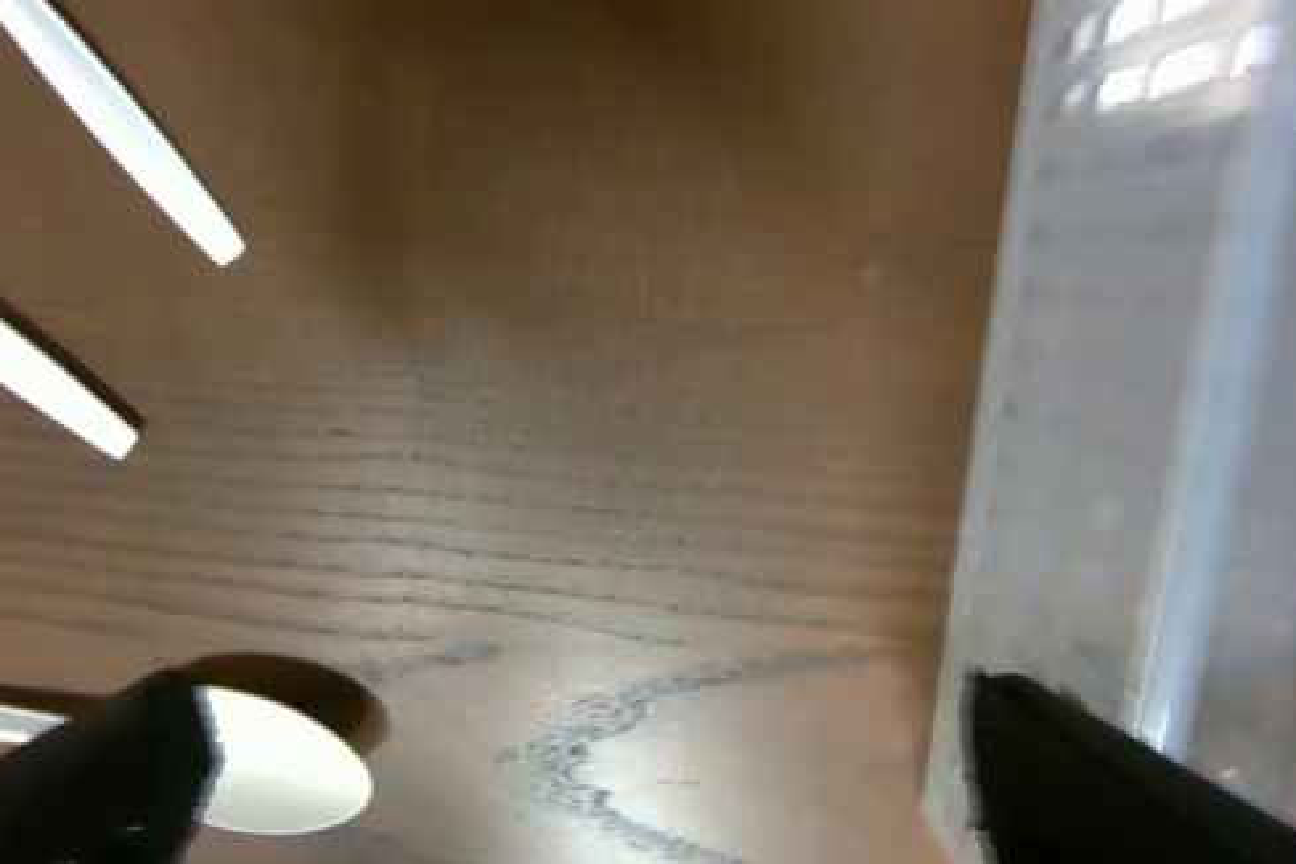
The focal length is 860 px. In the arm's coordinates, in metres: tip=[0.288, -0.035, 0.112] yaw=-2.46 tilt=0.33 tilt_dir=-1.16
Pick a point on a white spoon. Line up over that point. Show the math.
White spoon: at (292, 783)
Where the gripper would land: (532, 481)
Gap right in the image ≈ -0.061 m
Gap up in the image ≈ -0.078 m
Image right, in the arm's axes = (cos(yaw), sin(yaw)) = (cos(-2.46), sin(-2.46)) = (-0.777, -0.630)
Image up, in the arm's axes = (-sin(yaw), cos(yaw)) = (0.630, -0.777)
Move = gap right * image right + gap up * image up = -0.061 * (-0.777, -0.630) + (-0.078) * (0.630, -0.777) = (-0.002, 0.099) m
Target = tip + move = (0.288, -0.035) + (-0.002, 0.099) = (0.286, 0.064) m
Distance to move = sqrt((-0.002)^2 + 0.099^2) = 0.099 m
Lined up to begin with (within 0.02 m)? 0.099 >= 0.02, so no
